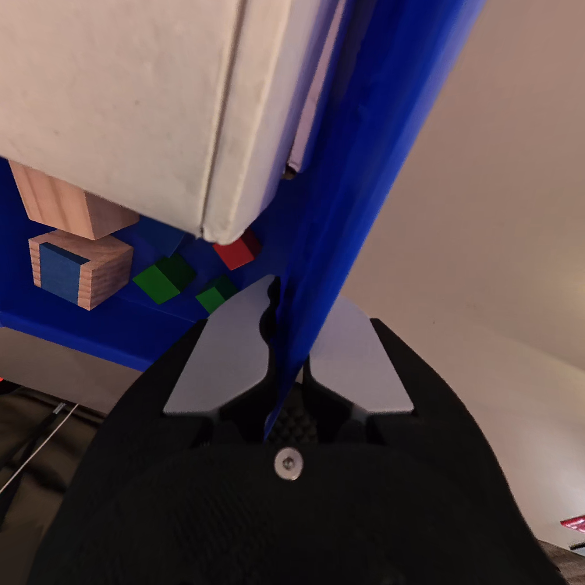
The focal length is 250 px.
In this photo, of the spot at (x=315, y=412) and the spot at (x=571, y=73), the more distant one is the spot at (x=571, y=73).
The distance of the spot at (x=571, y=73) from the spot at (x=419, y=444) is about 6in.
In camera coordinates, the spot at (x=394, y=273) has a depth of 6in.
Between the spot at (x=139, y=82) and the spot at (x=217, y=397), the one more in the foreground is the spot at (x=139, y=82).
